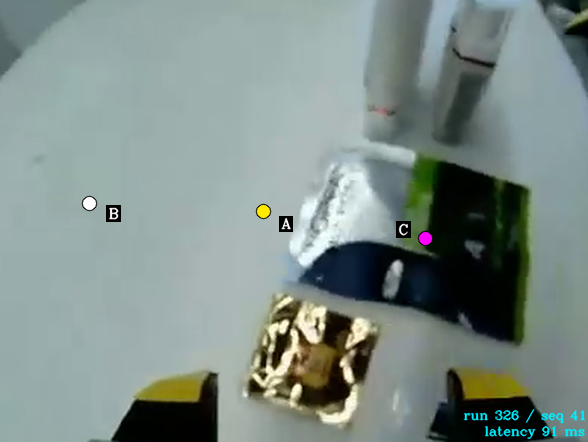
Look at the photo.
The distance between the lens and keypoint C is 0.189 meters.
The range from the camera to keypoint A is 0.214 meters.
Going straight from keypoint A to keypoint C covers 0.107 meters.
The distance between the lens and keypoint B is 0.238 meters.
